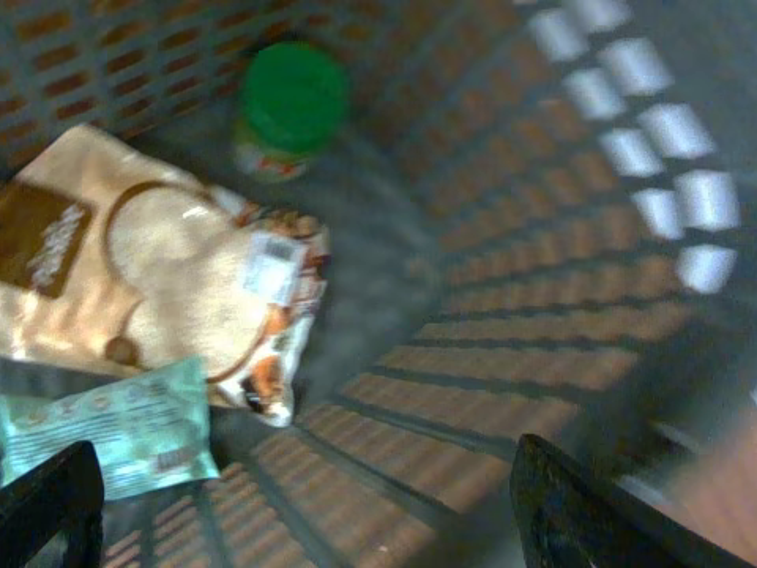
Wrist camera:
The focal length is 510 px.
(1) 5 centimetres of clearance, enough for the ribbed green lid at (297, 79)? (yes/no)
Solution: No.
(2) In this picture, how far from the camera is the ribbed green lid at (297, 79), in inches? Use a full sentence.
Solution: In this image, the depth of the ribbed green lid at (297, 79) is roughly 12.8 inches.
